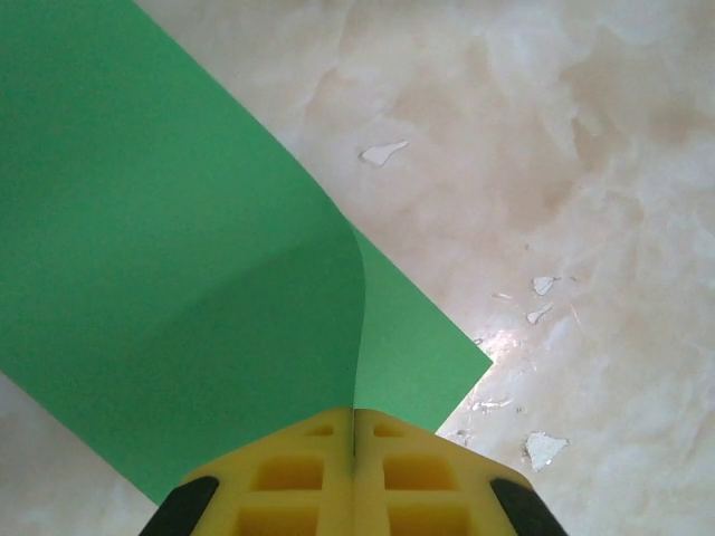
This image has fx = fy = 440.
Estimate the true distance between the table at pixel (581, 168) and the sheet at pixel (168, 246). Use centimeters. About 14.3 centimeters
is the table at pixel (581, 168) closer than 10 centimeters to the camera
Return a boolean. False
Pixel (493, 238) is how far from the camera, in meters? About 0.150 meters
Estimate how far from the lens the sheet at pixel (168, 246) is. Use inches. About 5.0 inches
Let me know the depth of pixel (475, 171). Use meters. About 0.149 meters
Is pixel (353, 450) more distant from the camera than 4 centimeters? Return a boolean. True
